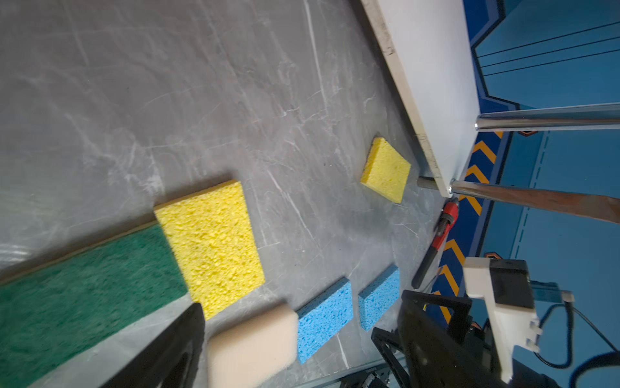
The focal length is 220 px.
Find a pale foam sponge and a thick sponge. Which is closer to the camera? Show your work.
Pale foam sponge: at (205, 220), depth ≈ 20.4 cm
Thick sponge: at (377, 296), depth ≈ 43.1 cm
Comparison: 20.4 < 43.1
Closer: pale foam sponge
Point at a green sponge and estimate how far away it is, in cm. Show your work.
Pixel: (65, 306)
Endpoints: (60, 262), (96, 343)
Apparent size = √((96 - 60)² + (343 - 262)²) = 89 px
True size ≈ 6.6 cm
Depth = focal length × true size / apparent size = 220 × 6.6 / 89 = 16.3 cm
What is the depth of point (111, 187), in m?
0.173
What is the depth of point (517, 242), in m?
0.603
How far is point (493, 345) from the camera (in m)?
0.213
